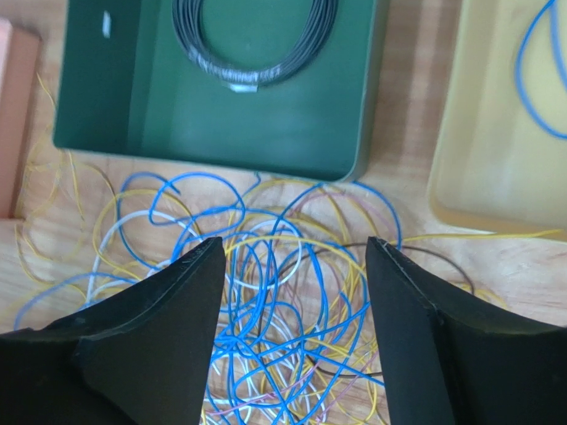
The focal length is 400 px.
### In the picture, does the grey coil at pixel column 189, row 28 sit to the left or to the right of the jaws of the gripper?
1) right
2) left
2) left

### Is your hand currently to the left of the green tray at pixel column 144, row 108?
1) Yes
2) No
2) No

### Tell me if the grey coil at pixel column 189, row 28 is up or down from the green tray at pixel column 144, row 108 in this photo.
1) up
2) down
1) up

